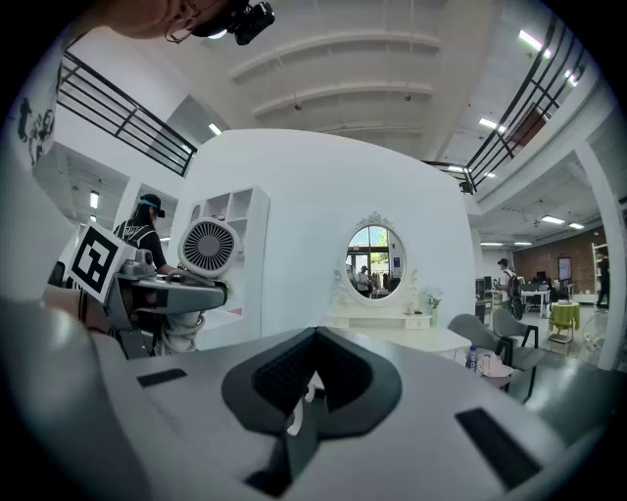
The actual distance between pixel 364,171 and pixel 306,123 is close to one hundred fifty-seven inches.
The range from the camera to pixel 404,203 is forty-three inches.
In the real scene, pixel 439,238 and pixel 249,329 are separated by sixty-nine inches, point to point.
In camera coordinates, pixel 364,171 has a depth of forty-eight inches.
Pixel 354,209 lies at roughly forty-six inches from the camera.
